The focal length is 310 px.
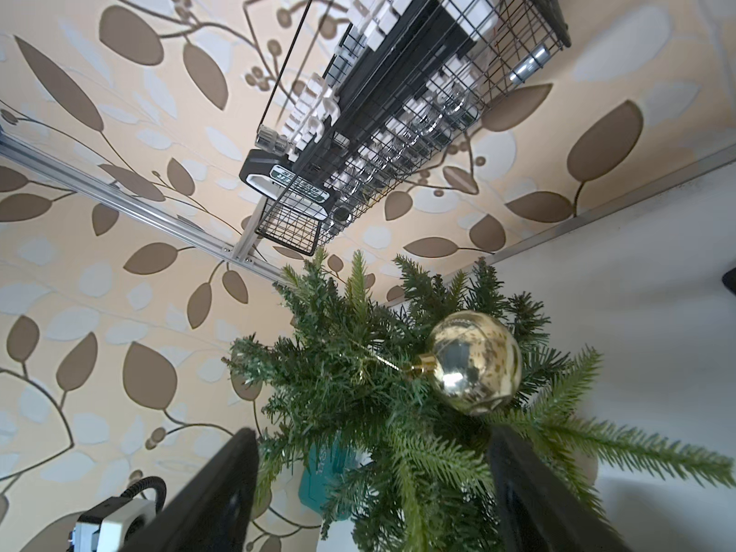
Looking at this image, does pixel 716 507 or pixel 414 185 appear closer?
pixel 716 507

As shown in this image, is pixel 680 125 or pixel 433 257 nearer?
pixel 680 125

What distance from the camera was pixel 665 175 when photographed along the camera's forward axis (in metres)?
0.411

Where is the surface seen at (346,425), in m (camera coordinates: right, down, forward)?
(-0.016, 0.108, 0.242)

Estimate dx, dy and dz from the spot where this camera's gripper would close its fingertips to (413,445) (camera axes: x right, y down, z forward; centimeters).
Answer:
(3.0, 5.6, 11.2)

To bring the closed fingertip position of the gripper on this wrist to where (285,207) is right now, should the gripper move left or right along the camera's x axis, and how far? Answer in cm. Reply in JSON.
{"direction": "left", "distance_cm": 11.1}

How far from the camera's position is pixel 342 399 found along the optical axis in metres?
0.235

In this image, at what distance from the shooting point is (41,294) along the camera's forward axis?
2.146 ft

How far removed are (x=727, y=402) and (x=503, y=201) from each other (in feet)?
1.110

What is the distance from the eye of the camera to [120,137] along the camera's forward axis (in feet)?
1.967

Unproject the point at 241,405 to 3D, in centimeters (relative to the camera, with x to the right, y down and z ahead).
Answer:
(-32.6, 31.3, 80.1)

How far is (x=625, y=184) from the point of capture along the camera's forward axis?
443mm

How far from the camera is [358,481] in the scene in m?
0.263

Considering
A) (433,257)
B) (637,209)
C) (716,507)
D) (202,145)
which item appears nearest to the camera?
(716,507)

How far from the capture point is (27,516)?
0.565 metres

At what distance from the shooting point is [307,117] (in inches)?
10.93

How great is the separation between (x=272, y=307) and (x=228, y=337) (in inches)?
5.62

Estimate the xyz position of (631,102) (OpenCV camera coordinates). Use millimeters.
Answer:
(310, -190, 361)

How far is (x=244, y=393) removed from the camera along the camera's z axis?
81.1cm

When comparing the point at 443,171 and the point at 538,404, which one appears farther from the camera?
the point at 443,171

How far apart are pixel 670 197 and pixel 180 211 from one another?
945 millimetres

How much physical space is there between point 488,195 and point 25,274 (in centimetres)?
94.5

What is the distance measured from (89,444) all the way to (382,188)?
2.540ft

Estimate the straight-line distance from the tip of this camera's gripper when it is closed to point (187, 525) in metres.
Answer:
0.048

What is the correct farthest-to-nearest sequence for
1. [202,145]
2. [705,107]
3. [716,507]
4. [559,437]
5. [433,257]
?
1. [433,257]
2. [202,145]
3. [705,107]
4. [716,507]
5. [559,437]

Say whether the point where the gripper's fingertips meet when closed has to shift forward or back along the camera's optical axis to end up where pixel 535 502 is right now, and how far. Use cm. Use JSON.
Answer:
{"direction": "back", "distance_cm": 2.0}

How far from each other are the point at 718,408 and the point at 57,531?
1.007m
